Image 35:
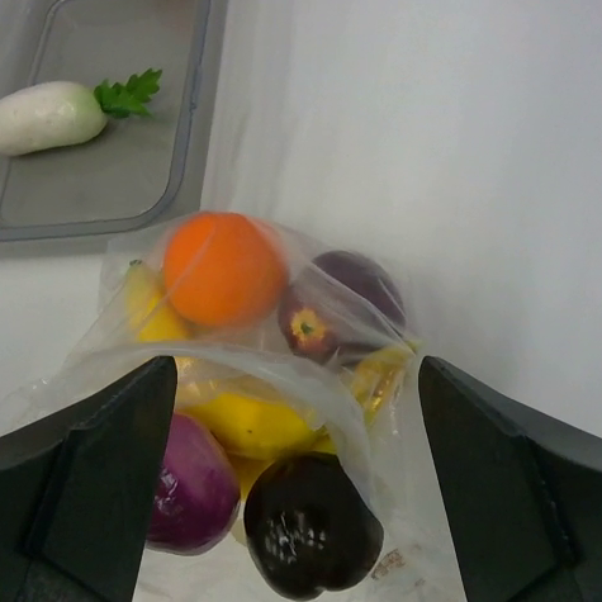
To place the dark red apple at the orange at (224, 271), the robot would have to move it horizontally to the left in the image.
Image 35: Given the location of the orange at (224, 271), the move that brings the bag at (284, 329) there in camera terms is 3.3 centimetres to the left, 3.2 centimetres up and 0.7 centimetres back.
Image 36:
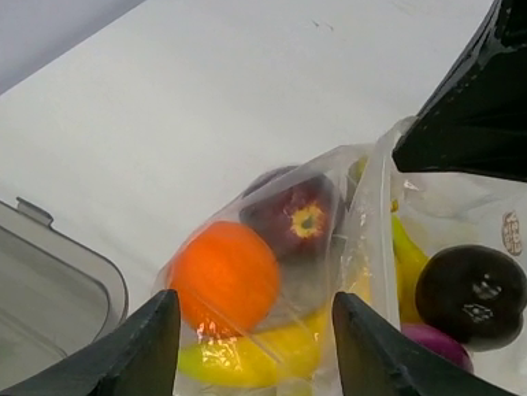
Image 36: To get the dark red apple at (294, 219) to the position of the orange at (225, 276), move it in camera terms 4.4 centimetres to the left, 3.5 centimetres down and 2.4 centimetres back.
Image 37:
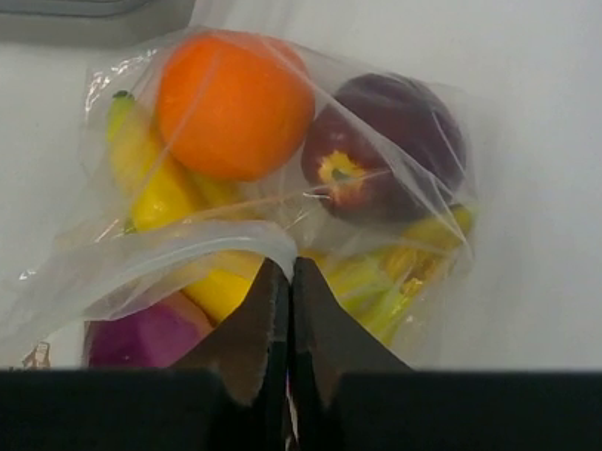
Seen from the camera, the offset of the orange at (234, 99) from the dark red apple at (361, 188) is 5.9 centimetres to the left, 4.0 centimetres up and 0.9 centimetres back.
